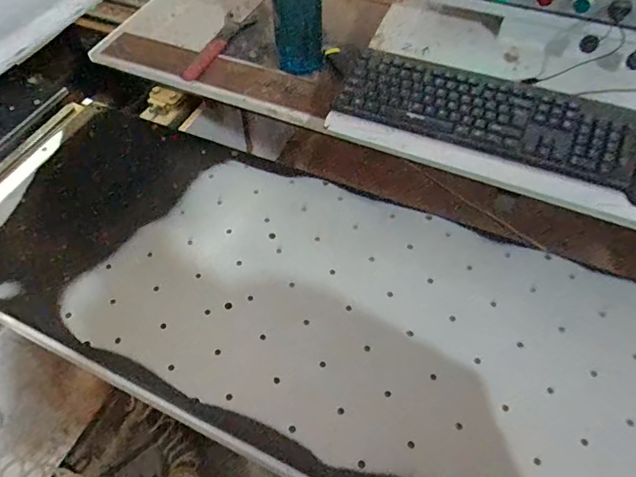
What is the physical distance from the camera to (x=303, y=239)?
2.633ft

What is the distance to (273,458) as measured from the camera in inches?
24.24

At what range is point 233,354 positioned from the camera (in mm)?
689

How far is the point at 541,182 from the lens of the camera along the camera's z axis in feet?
2.255

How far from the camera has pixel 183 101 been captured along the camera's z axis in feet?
4.278

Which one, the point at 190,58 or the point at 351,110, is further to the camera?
the point at 190,58

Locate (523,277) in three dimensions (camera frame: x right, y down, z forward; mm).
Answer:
(324, 62, 751)

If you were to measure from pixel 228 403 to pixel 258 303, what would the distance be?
0.522 ft

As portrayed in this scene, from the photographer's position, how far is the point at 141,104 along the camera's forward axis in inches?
51.62

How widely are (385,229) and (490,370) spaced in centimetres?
27.3

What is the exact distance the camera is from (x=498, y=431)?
628 millimetres

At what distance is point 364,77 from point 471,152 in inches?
7.96

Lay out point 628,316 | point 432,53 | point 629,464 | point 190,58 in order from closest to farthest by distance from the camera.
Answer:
point 629,464, point 628,316, point 432,53, point 190,58

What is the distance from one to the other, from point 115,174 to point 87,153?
8.5 cm

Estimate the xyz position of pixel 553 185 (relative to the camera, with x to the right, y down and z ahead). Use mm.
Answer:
(336, -75, 680)

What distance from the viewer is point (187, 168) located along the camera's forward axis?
901 mm

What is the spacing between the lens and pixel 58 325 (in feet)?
2.334

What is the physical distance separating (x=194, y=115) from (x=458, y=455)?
1.098 m

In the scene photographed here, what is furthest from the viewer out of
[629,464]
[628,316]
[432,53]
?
[432,53]

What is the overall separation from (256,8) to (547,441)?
94.6 centimetres

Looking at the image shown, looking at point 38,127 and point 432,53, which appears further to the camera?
point 38,127

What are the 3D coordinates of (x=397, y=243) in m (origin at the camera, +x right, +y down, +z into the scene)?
(0.134, 0.008, 0.791)
